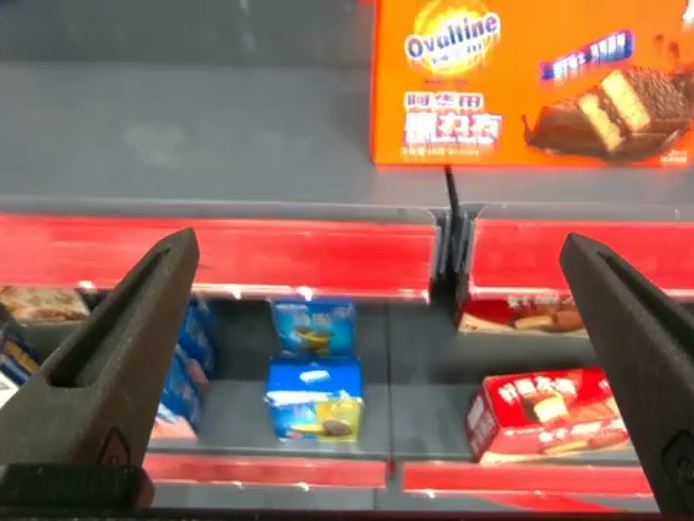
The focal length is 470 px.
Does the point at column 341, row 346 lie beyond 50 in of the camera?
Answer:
nope
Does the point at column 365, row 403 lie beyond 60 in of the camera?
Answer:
nope
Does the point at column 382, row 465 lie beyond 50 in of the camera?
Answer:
nope
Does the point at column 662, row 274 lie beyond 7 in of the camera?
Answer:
yep
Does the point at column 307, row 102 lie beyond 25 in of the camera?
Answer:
nope
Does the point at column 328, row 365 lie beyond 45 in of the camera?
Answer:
nope
